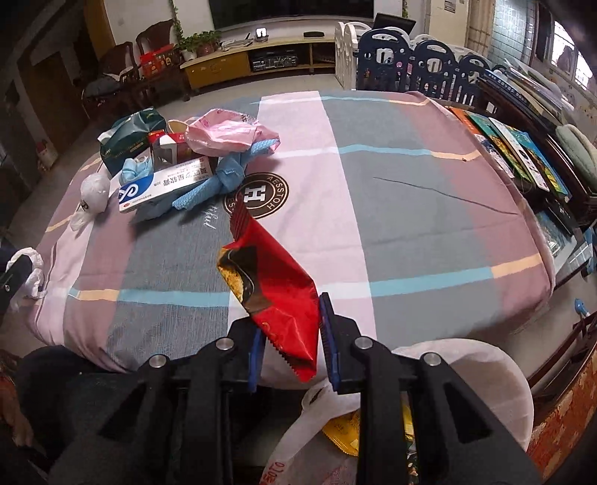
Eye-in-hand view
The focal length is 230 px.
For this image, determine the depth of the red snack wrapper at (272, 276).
About 11.0 cm
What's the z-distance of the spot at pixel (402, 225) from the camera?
About 23.3 cm
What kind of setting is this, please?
It looks like a living area inside a home.
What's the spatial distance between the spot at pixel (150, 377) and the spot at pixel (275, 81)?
About 232.6 cm
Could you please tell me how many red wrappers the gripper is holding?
Just one.
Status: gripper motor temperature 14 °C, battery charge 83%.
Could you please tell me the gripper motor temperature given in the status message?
14 °C
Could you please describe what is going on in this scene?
A black two-jawed gripper is holding a crumpled red wrapper near a table covered with a striped cloth. A plastic bag with a yellow wrapper inside is open below it, and a pile of boxes and cloths sits on the far left of the table. Behind the table are a wooden cabinet, some chairs and a large dark screen.
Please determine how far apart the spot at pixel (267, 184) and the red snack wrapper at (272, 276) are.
About 19.7 cm
